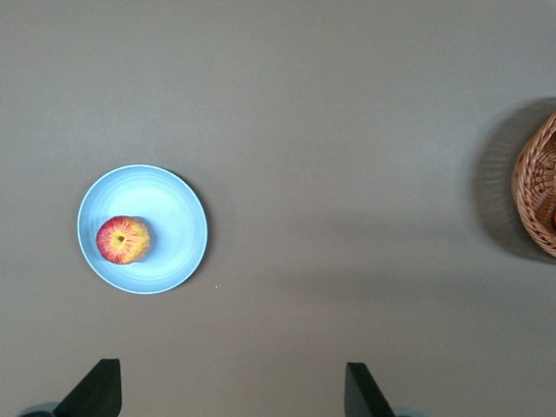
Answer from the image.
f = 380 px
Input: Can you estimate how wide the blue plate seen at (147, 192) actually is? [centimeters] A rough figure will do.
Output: I'd estimate 20 centimeters.
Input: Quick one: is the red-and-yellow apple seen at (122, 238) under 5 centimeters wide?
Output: no
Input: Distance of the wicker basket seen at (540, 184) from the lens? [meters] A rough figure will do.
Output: Somewhere near 0.56 meters.
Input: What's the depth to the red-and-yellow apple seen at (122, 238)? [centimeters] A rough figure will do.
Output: The red-and-yellow apple seen at (122, 238) sits about 54 centimeters away.
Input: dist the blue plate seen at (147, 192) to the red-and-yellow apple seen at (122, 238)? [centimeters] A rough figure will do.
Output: Just about 9 centimeters.
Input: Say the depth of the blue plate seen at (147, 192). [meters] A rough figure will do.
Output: 0.59 meters or so.
